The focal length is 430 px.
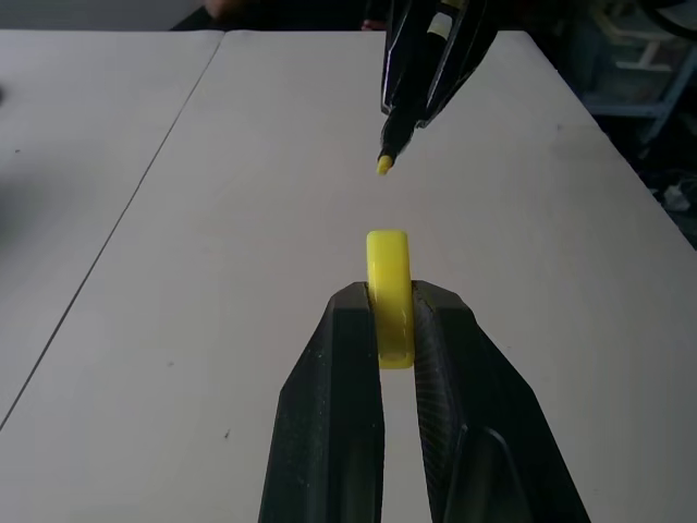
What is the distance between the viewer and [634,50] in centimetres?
96.5

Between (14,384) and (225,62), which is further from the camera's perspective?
(225,62)

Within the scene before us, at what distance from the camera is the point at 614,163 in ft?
1.06

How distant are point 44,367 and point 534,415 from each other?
0.24 m

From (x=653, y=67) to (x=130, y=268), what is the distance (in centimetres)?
117.3

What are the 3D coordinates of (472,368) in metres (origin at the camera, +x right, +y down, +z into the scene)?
(0.019, 0.016, 0.067)

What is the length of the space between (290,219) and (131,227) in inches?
4.29

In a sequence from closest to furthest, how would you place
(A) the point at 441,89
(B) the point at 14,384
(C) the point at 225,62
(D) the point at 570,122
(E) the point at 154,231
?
(A) the point at 441,89 → (B) the point at 14,384 → (E) the point at 154,231 → (D) the point at 570,122 → (C) the point at 225,62

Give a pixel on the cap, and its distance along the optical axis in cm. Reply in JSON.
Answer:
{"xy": [389, 294], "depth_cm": 9.3}

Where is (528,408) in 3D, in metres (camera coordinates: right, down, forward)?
(0.027, 0.022, 0.063)

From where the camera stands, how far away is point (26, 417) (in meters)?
0.20

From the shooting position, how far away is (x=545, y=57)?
46.0 cm

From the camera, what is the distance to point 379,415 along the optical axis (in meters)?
0.06

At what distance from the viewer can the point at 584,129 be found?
1.178ft

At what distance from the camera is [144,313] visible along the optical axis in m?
0.24

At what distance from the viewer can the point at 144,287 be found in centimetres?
25.5

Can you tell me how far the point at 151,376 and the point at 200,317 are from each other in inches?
1.55

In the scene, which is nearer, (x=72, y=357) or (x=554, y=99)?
(x=72, y=357)
